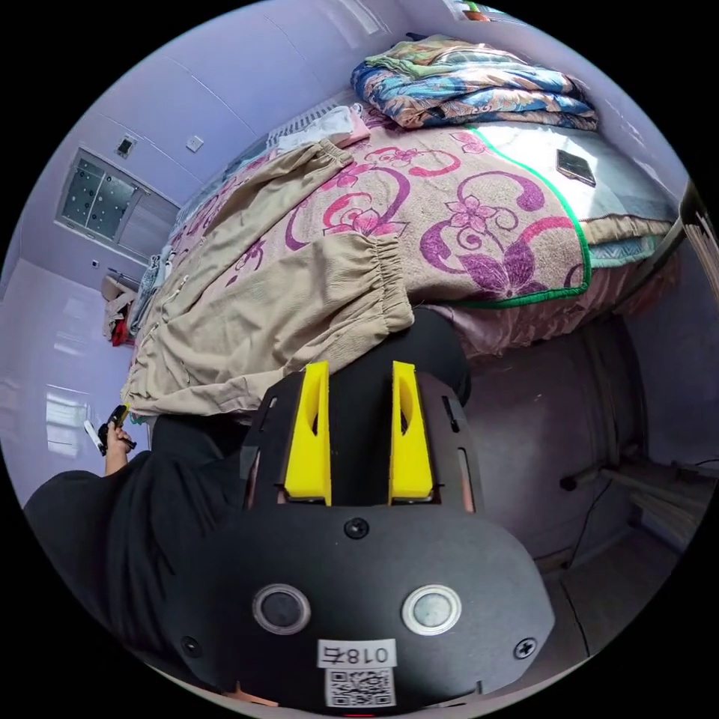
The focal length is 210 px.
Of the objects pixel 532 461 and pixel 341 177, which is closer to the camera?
pixel 341 177

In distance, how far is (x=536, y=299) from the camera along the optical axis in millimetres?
200

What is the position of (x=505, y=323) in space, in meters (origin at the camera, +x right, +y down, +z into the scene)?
(0.201, -0.061, 0.253)

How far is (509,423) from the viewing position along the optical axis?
555 millimetres

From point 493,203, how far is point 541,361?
58.5 centimetres

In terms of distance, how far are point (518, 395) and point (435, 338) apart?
0.574 metres

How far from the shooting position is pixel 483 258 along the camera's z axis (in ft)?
0.650

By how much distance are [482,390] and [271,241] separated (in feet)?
2.277

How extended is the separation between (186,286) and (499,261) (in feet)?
2.352

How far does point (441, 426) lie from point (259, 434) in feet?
0.237

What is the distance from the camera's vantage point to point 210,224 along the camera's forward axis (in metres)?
0.497

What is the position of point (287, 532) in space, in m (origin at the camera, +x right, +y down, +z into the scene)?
(-0.019, 0.042, 0.043)

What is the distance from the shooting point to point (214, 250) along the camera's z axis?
42.3 centimetres

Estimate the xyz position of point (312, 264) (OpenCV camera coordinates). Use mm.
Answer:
(-66, -138, 259)

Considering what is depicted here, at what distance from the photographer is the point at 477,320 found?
0.240 m

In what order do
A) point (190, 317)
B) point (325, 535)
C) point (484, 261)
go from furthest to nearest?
point (190, 317) → point (484, 261) → point (325, 535)

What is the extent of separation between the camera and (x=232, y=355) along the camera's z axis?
0.309 metres

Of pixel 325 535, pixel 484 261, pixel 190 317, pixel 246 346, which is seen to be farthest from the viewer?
pixel 190 317

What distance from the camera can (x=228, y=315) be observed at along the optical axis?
0.319 m

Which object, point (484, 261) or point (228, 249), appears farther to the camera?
point (228, 249)

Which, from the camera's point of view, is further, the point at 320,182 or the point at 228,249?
the point at 228,249

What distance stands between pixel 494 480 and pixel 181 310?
1029 millimetres

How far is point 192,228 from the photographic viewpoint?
60.6 cm
